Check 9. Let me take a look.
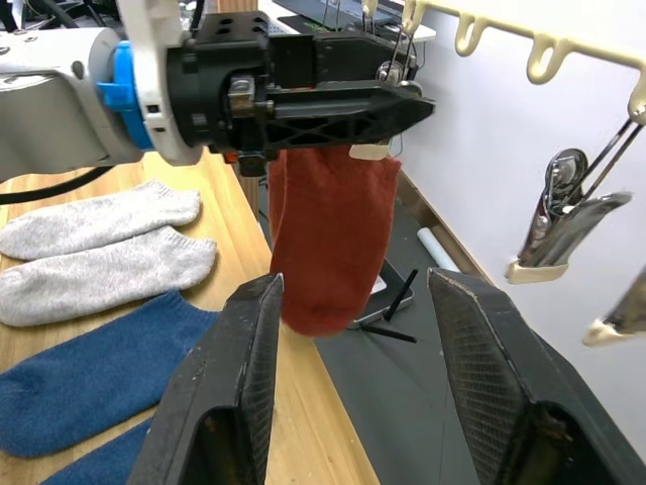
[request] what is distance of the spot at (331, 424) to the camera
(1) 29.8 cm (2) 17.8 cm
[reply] (1)
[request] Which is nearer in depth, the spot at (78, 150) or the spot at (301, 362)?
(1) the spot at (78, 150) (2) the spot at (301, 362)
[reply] (1)
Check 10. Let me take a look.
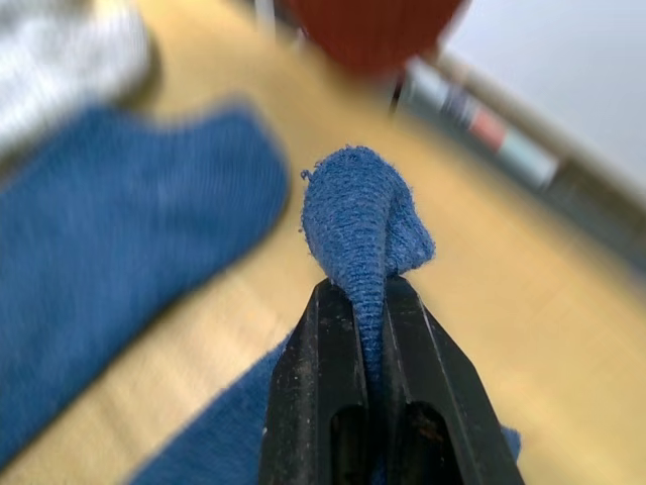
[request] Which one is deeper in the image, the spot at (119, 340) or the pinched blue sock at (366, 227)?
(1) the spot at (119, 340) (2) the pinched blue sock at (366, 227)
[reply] (1)
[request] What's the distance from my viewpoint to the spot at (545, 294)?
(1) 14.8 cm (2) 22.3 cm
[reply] (1)
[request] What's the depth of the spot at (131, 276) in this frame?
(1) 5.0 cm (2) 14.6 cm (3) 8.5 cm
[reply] (2)
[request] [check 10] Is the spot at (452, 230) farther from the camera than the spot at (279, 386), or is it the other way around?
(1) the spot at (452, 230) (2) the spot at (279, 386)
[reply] (1)
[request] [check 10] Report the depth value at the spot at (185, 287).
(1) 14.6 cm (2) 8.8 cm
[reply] (1)
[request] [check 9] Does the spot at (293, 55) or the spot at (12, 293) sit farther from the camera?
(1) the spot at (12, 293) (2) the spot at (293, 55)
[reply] (1)
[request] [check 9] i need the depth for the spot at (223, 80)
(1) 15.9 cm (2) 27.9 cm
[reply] (1)
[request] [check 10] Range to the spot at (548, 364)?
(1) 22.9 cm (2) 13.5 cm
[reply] (2)
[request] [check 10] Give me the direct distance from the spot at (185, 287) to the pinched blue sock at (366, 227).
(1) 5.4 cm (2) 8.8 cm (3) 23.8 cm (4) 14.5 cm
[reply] (2)
